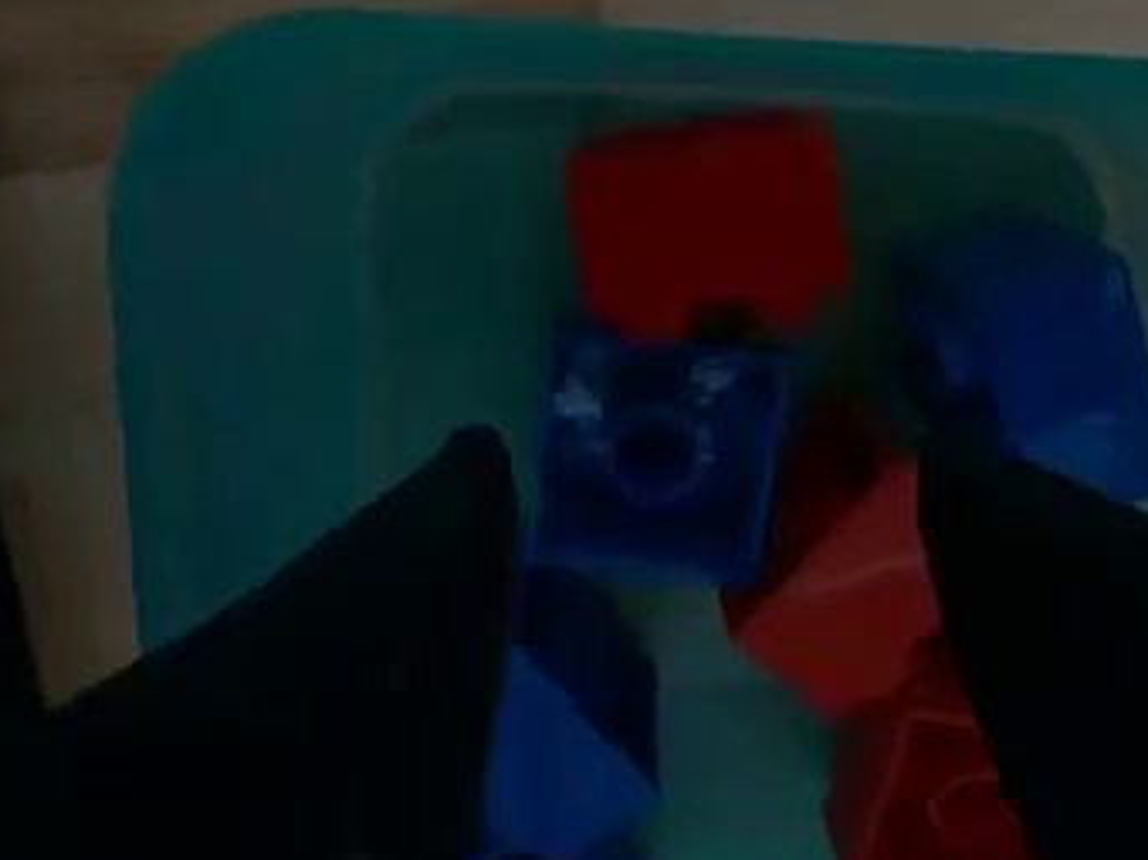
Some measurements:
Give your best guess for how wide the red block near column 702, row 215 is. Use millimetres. 32 millimetres
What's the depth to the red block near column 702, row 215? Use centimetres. 13 centimetres
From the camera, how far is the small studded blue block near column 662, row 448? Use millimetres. 142 millimetres
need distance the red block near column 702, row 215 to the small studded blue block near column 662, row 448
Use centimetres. 3 centimetres
